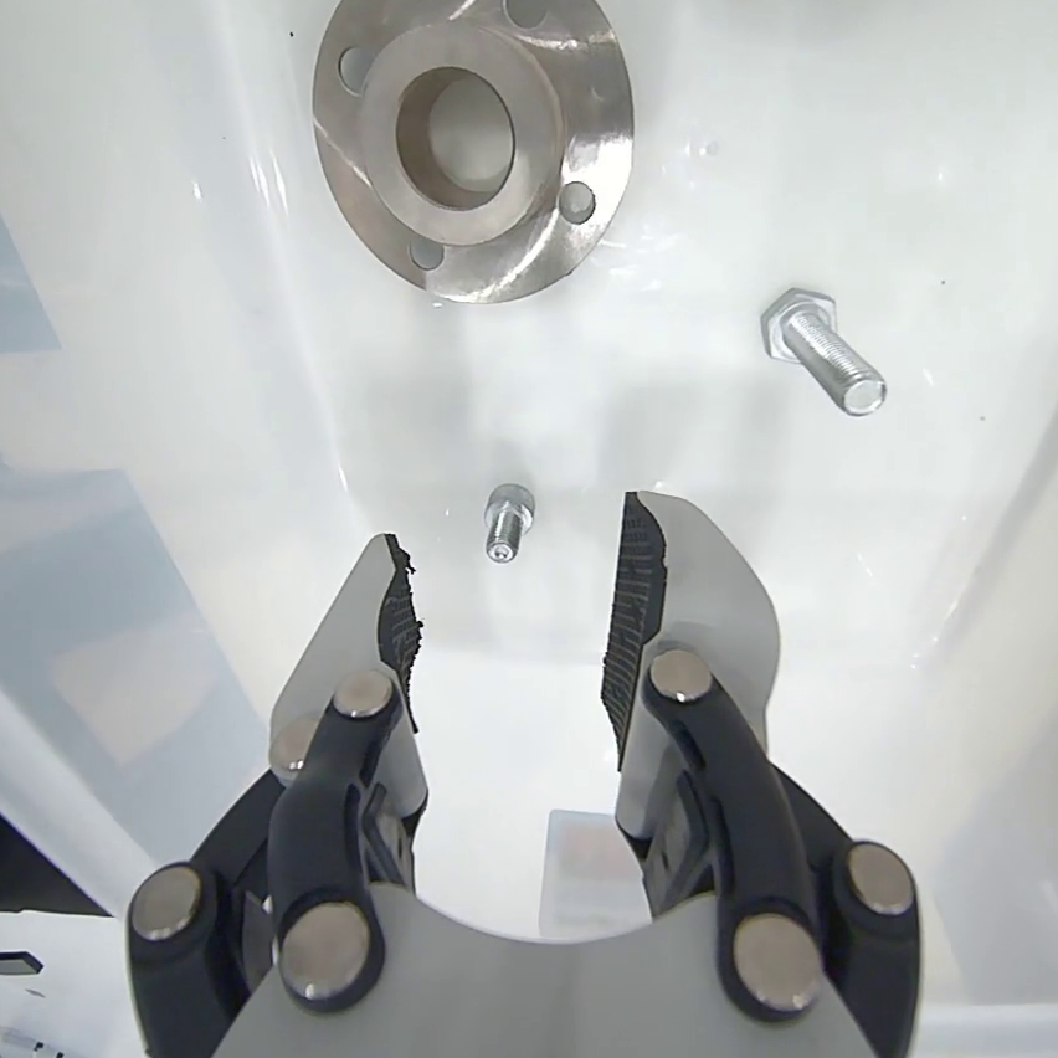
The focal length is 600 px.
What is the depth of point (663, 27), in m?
0.10
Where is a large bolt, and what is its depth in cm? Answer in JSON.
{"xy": [821, 350], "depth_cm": 10.4}
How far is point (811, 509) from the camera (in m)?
0.15
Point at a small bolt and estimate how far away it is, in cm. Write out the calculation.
Pixel: (499, 527)
Endpoints: (509, 483), (509, 561)
Size in the image = 561 - 483 = 78 px
Real size ≈ 2.0 cm
Distance = focal length · real size / size in the image = 600 · 2.0 / 78 = 15.4 cm
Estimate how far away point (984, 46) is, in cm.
9.3
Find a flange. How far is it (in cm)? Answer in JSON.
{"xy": [473, 147], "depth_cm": 9.6}
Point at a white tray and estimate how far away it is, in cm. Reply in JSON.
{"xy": [1051, 560], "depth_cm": 15.5}
